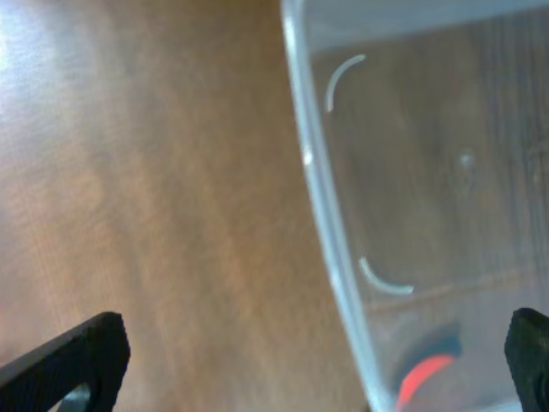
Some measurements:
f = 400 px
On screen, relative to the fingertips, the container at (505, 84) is higher.
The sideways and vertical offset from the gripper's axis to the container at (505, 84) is 11 cm right and 2 cm up.
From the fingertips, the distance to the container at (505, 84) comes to 21 cm.
